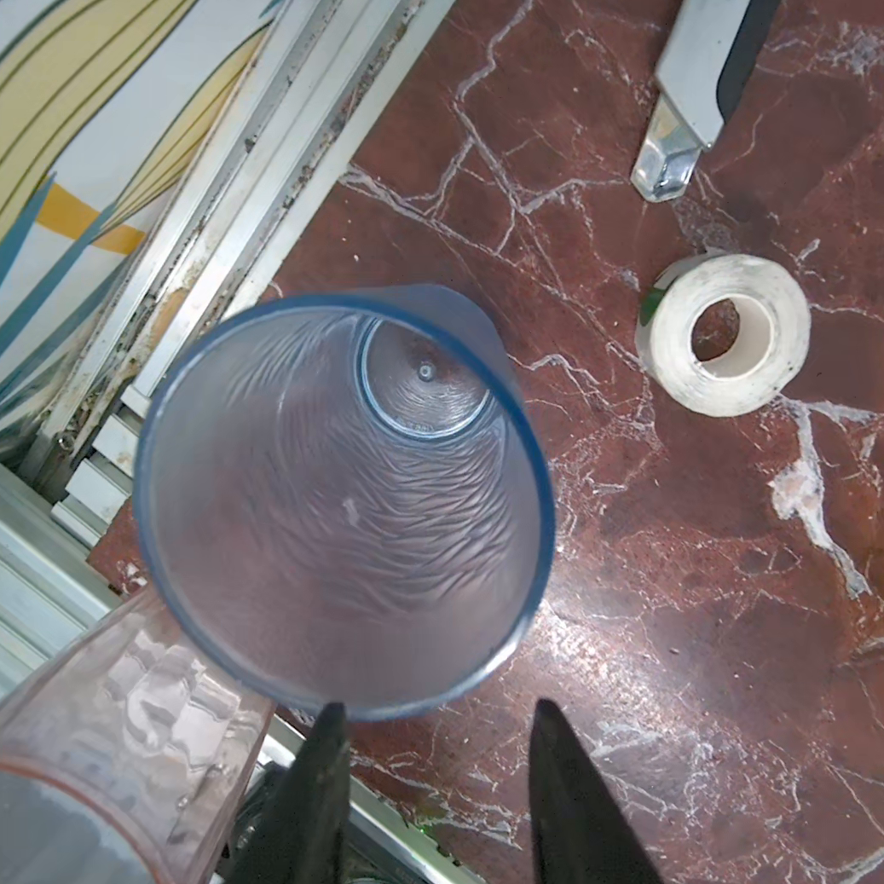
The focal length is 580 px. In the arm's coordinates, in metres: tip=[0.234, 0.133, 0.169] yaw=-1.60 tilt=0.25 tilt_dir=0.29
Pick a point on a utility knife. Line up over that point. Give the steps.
Utility knife: at (719, 41)
Going straight down, the gripper lands at: (461, 435)
Gap right in the picture ≈ 0.085 m
Gap up in the picture ≈ 0.136 m
Picture right, in the arm's axes = (cos(yaw), sin(yaw)) = (cos(-1.60), sin(-1.60)) = (-0.029, -1.000)
Picture up, in the arm's axes = (-sin(yaw), cos(yaw)) = (1.000, -0.029)
Move = gap right · picture right + gap up · picture up = 0.085 · (-0.029, -1.000) + 0.136 · (1.000, -0.029) = (0.134, -0.089) m
New position = tip + move = (0.234, 0.133) + (0.134, -0.089) = (0.368, 0.044) m
Length of the move = √(0.134² + (-0.089)²) = 0.161 m
Lined up already (within 0.02 m)? 0.161 ≥ 0.02, so no
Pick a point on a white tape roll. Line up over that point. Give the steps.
White tape roll: at (727, 335)
Going straight down, the gripper lands at: (461, 435)
Gap right in the picture ≈ 0.104 m
Gap up in the picture ≈ 0.042 m
Picture right, in the arm's axes = (cos(yaw), sin(yaw)) = (cos(-1.60), sin(-1.60)) = (-0.029, -1.000)
Picture up, in the arm's axes = (-sin(yaw), cos(yaw)) = (1.000, -0.029)
Move = gap right · picture right + gap up · picture up = 0.104 · (-0.029, -1.000) + 0.042 · (1.000, -0.029) = (0.039, -0.105) m
New position = tip + move = (0.234, 0.133) + (0.039, -0.105) = (0.273, 0.028) m
Length of the move = √(0.039² + (-0.105)²) = 0.112 m
Lined up already (within 0.02 m)? 0.112 ≥ 0.02, so no
